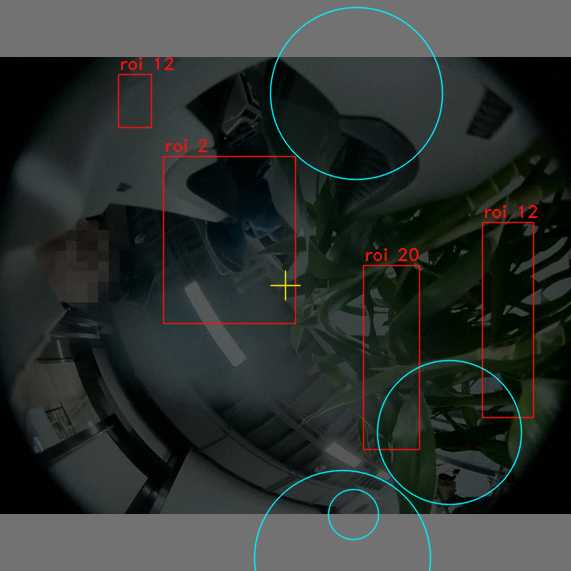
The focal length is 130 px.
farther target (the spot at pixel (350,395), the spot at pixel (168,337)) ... spot at pixel (168,337)
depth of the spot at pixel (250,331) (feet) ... 6.2
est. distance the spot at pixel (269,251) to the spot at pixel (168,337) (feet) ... 7.4
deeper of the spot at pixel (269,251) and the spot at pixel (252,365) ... spot at pixel (252,365)
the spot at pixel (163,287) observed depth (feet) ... 5.5
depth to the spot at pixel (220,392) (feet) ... 5.0
